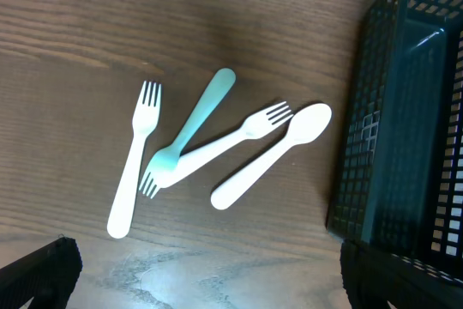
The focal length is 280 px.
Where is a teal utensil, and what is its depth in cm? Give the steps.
Location: (162, 166)
Edge pixels: (143, 192), (229, 68)
Size in the image = sqrt((229 - 143)**2 + (192 - 68)**2) = 151 px
Physical size ~ 16.1 cm
Depth = focal length * physical size / size in the image = 280 * 16.1 / 151 = 29.9 cm
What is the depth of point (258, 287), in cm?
28.6
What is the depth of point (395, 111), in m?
0.307
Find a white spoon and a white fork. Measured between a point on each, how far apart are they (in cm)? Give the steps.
White spoon: pixel (310, 120), depth ~ 30.0 cm
White fork: pixel (148, 106), depth ~ 29.5 cm
Difference across the image ~ 17.4 cm
Depth difference = 30.0 - 29.5 = 0.5 cm
Distance = sqrt(difference across the image**2 + depth difference**2) = sqrt(17.4**2 + 0.5**2) = 17.4 cm
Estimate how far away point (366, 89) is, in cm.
27.5
